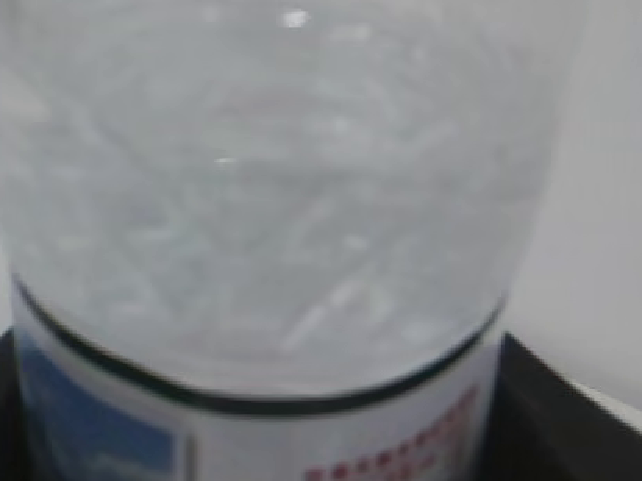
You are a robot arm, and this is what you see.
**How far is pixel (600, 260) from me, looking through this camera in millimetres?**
Around 413 millimeters.

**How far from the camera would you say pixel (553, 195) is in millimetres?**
406 millimeters, roughly.

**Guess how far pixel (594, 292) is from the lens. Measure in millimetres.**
It's about 423 millimeters away.

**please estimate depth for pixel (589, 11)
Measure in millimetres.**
About 357 millimeters from the camera.

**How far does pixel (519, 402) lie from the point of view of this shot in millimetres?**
Its depth is about 82 millimeters.

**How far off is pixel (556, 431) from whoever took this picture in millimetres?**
Approximately 77 millimeters.

